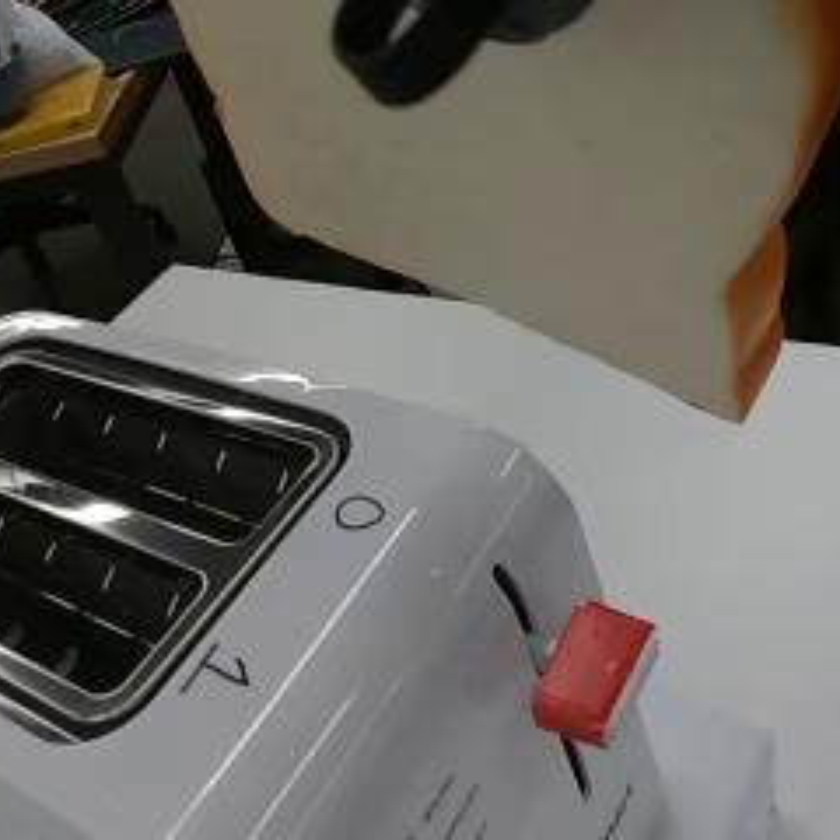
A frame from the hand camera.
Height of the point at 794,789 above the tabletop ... 0 millimetres
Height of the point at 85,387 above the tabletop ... 230 millimetres
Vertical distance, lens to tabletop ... 419 millimetres
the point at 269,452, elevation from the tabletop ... 226 millimetres
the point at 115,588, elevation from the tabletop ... 214 millimetres
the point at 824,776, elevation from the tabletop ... 0 millimetres
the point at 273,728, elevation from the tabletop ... 233 millimetres
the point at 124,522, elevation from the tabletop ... 235 millimetres
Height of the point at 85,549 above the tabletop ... 225 millimetres
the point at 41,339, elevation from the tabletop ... 236 millimetres
